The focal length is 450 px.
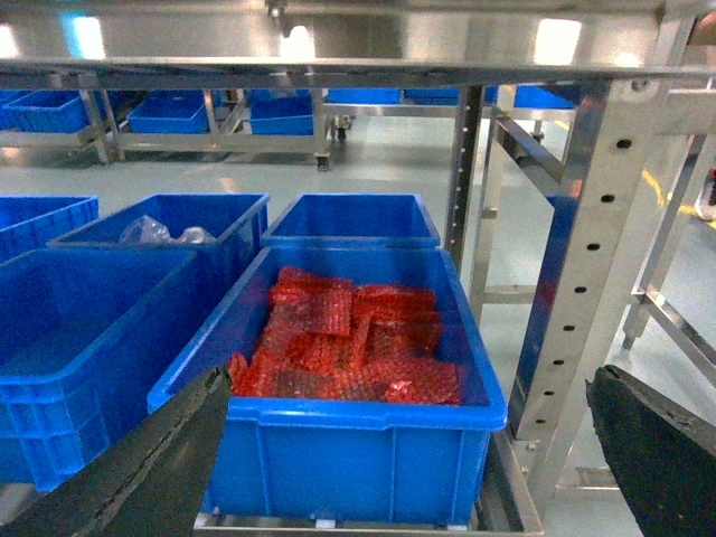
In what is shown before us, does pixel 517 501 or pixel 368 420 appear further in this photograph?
pixel 517 501

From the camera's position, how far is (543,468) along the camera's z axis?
0.590 metres

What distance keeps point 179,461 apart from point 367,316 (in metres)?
0.681

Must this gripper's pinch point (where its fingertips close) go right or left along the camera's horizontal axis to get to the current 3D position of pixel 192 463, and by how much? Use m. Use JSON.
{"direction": "left", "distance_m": 0.041}

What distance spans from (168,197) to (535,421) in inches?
45.61

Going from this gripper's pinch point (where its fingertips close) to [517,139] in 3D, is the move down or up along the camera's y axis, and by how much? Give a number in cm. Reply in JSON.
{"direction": "up", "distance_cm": 27.5}

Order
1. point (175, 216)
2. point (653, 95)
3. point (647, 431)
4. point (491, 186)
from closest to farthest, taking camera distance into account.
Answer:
point (647, 431) < point (653, 95) < point (491, 186) < point (175, 216)

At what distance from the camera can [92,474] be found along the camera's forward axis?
0.067 m

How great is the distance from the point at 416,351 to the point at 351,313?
0.129 m

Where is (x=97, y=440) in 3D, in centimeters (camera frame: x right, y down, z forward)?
(-31.9, 19.3, 53.3)

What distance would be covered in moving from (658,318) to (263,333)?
1.030 meters

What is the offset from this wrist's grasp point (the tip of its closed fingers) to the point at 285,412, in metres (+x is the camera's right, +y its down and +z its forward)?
(-0.083, 0.103, 0.319)

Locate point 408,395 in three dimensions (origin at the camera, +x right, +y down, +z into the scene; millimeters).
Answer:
(55, 147, 564)

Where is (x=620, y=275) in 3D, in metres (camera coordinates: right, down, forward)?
(0.258, -0.003, 0.452)

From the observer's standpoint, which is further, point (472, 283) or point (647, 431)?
point (472, 283)

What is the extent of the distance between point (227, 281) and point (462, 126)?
62.6 centimetres

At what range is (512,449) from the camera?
23.21 inches

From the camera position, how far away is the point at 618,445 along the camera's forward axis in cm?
9.0

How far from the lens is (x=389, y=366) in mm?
618

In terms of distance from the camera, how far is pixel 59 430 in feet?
1.607

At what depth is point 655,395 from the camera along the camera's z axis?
8.8cm

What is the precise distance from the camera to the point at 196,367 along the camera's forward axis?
0.510 m

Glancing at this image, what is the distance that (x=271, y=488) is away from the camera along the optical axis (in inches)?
18.82

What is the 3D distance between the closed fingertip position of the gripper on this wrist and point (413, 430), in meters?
0.354

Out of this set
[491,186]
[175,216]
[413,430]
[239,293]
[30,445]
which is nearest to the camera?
[413,430]

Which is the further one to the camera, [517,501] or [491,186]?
[491,186]

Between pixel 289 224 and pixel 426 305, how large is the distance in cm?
43.7
